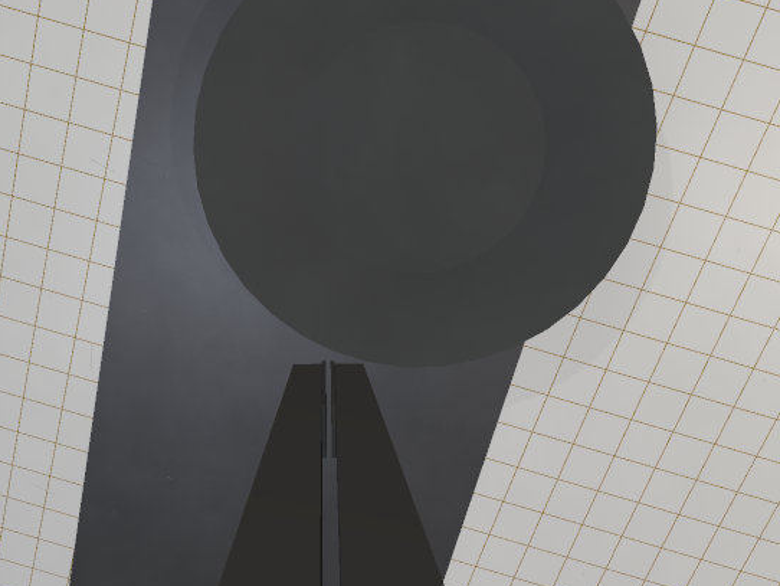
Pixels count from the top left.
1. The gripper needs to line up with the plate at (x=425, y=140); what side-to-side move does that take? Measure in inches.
right by 1.8 inches
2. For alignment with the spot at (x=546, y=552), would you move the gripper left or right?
right
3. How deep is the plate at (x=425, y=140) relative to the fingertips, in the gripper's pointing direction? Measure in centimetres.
about 21.9 centimetres
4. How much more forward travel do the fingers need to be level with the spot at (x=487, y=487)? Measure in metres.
about 0.209 metres
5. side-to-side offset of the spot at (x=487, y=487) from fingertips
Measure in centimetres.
right by 8.5 centimetres
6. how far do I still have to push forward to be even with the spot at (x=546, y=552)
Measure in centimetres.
about 20.4 centimetres
